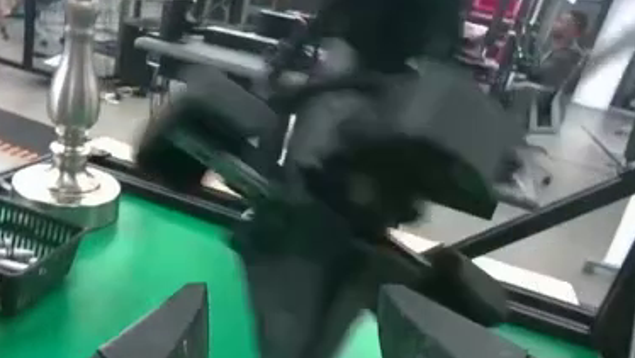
Guess how far pixel <230, 336> is from the lens. Answer: 488 mm.
Would you say pixel <182, 160> or pixel <61, 350> is farther from the camera? Answer: Pixel <61, 350>.
Depth-wise, which is further back, pixel <489, 316> or pixel <313, 309>? Answer: Pixel <489, 316>.
Which has the larger distance to the camera, pixel <583, 285> or pixel <396, 162>? Answer: Pixel <583, 285>.
how far away is pixel <583, 285> from pixel <61, 350> Answer: 2931 mm.
Calculate the distance from pixel <489, 316> to pixel <396, 162>. Answer: 90 mm.
